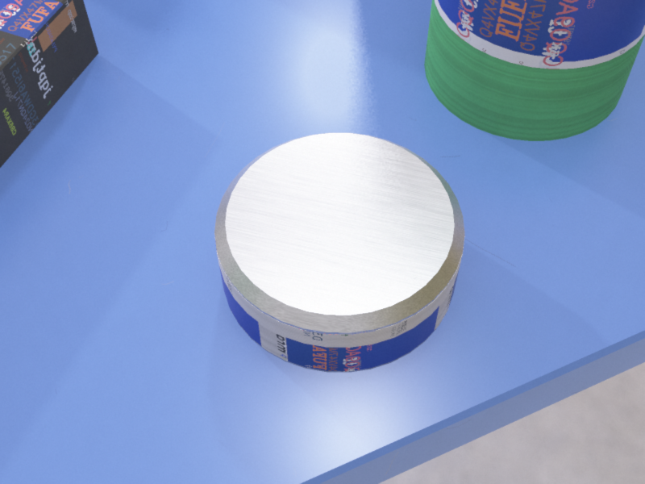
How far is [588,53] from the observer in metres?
0.309

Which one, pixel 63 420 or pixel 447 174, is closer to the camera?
pixel 63 420

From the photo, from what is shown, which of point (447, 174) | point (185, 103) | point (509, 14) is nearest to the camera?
point (509, 14)

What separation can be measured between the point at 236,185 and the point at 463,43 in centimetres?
10.9

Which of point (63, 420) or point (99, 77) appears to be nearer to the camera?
point (63, 420)

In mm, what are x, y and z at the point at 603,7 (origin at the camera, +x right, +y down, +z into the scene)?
(99, -82, 292)

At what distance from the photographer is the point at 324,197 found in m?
0.285

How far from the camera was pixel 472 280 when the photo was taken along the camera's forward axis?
1.004 ft

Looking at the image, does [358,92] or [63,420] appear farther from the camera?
[358,92]

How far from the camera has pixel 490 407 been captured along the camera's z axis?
279 mm

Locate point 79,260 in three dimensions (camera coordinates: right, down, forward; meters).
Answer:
(-0.091, 0.007, 0.312)

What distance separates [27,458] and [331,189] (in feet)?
0.436

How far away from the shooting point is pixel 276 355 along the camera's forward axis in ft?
0.926

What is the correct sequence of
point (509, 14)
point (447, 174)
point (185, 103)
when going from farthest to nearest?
point (185, 103), point (447, 174), point (509, 14)

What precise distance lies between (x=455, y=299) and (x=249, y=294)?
0.080 metres

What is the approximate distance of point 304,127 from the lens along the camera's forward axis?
352mm

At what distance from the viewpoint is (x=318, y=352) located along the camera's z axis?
10.61 inches

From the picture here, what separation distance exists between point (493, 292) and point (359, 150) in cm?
7.1

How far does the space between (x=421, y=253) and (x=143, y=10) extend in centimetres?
20.8

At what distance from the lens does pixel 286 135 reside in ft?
1.145

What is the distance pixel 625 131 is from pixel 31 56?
0.247 meters

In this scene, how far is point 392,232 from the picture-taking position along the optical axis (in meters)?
0.276

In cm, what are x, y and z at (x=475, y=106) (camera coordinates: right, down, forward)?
(6.3, -5.6, 34.3)
